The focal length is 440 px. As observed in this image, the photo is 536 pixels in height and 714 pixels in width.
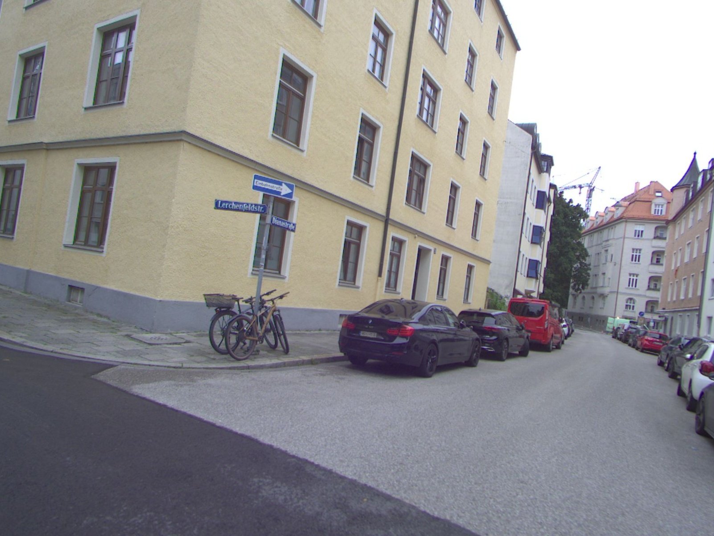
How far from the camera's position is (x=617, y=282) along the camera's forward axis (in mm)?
69340

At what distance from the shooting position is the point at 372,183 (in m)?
15.0

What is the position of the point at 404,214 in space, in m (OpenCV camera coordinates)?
(1.86, -1.96, 16.90)

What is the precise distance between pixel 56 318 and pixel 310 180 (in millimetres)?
6544

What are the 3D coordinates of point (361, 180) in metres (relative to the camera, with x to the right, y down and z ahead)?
(0.18, -2.72, 14.35)

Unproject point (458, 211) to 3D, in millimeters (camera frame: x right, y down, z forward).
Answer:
(4982, -2644, 21266)

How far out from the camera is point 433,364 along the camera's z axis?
8.52 m

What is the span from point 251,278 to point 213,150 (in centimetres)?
298

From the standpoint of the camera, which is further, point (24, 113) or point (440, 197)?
point (440, 197)

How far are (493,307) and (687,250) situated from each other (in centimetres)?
2824

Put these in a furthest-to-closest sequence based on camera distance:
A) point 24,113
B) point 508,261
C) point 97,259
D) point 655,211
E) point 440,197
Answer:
point 655,211 > point 508,261 > point 440,197 > point 24,113 > point 97,259

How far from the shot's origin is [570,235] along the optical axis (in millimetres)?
76766

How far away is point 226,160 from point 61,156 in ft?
16.7

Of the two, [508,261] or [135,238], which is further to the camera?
[508,261]

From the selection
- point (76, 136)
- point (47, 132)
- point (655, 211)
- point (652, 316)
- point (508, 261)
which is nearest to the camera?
point (76, 136)

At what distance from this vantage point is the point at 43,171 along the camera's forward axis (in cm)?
1235

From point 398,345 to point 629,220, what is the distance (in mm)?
75604

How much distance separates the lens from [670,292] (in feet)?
154

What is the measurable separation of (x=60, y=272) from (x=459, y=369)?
10.0 m

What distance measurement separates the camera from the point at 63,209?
11612 mm

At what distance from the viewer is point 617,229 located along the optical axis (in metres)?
72.3

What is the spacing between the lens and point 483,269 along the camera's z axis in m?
25.0

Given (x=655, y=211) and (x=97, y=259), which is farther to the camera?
(x=655, y=211)
